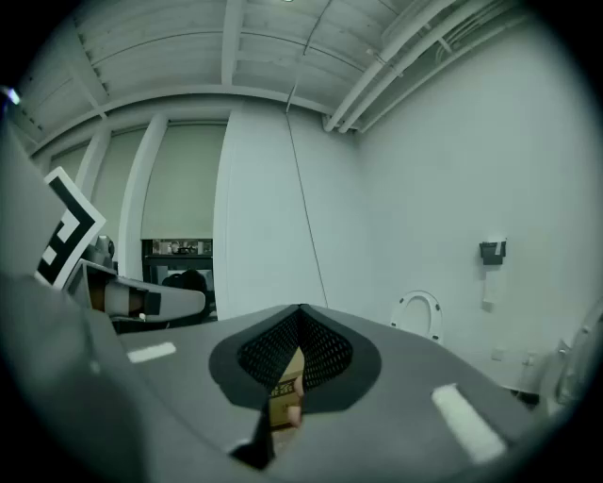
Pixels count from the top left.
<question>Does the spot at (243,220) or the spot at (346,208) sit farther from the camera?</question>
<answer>The spot at (346,208), it's more distant.</answer>
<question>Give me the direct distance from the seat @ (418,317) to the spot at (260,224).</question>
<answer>They're about 128.2cm apart.</answer>
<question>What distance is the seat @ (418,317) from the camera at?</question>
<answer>Depth: 69.8cm.</answer>
